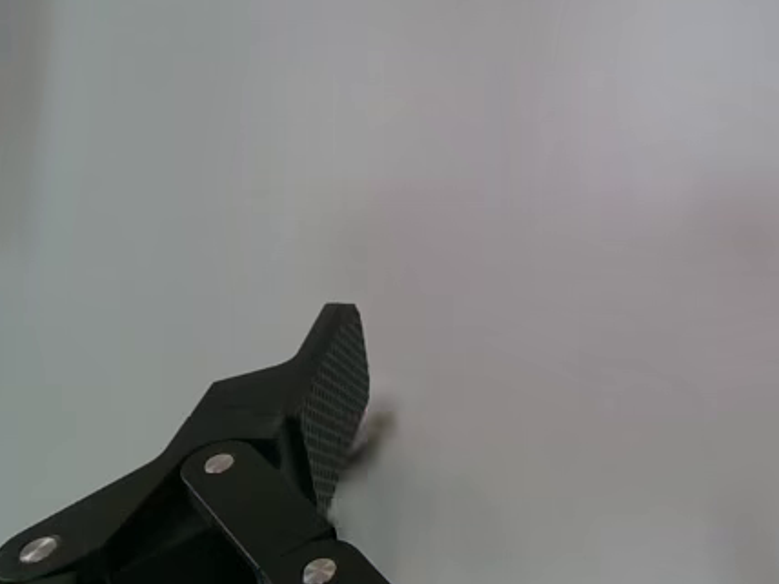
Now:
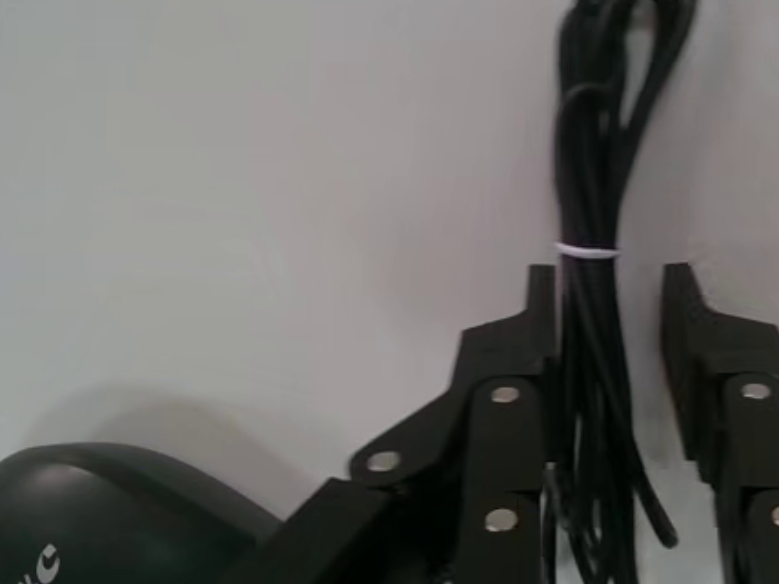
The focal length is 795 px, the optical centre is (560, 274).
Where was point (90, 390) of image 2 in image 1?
out of view
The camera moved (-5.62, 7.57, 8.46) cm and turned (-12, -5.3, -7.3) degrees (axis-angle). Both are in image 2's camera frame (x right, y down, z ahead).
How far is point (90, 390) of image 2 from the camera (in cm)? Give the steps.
Match in image 1: out of view, so can't triangulate
Depth ≈ 71.9 cm
